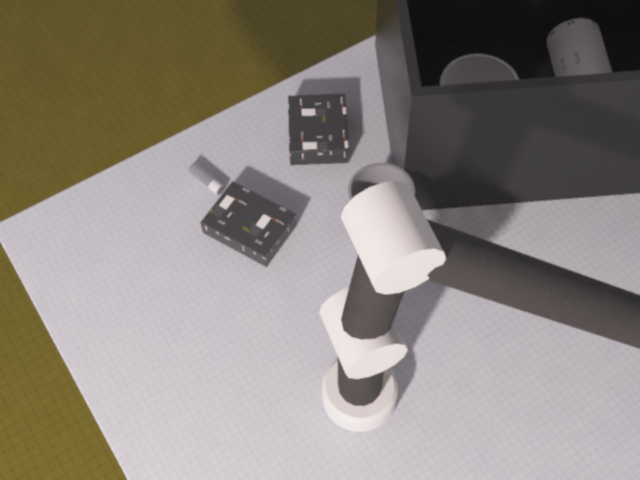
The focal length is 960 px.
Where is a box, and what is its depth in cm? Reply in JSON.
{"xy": [249, 223], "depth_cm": 111.1}
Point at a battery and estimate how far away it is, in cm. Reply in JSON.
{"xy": [206, 178], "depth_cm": 115.8}
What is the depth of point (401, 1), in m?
1.018
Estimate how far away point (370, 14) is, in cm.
230.4
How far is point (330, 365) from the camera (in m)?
1.016
